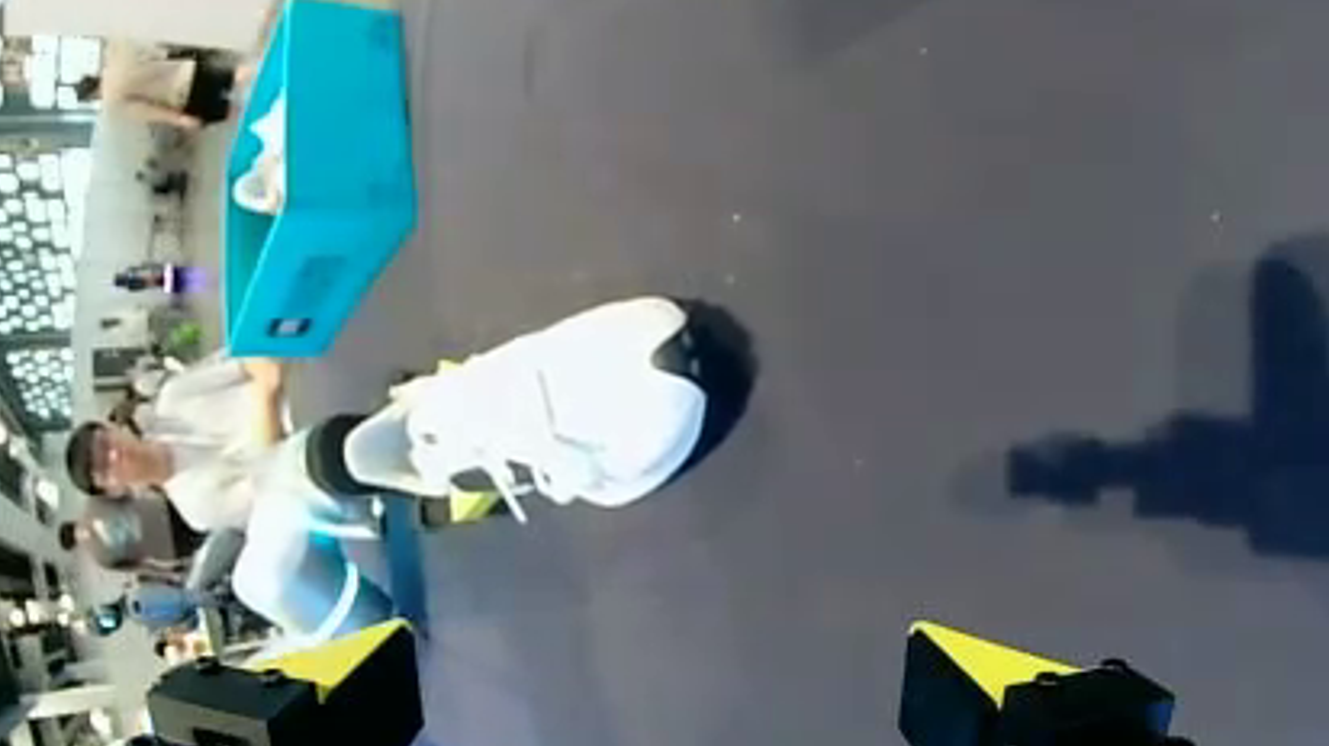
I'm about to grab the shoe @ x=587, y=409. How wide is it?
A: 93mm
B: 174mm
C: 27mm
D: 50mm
A
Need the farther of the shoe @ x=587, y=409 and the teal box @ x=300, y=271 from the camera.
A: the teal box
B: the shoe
A
